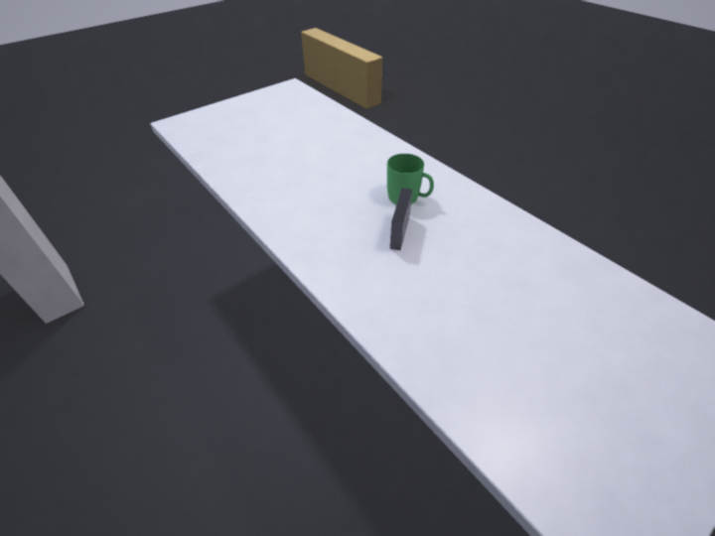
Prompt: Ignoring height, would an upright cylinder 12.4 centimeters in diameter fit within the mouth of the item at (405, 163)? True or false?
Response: false

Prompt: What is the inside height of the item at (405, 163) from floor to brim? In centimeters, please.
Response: about 8.6 centimeters

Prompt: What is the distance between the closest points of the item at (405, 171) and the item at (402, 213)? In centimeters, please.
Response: about 3.0 centimeters

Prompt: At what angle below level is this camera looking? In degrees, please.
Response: about 46°

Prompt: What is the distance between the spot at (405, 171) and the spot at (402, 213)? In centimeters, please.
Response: about 20.2 centimeters

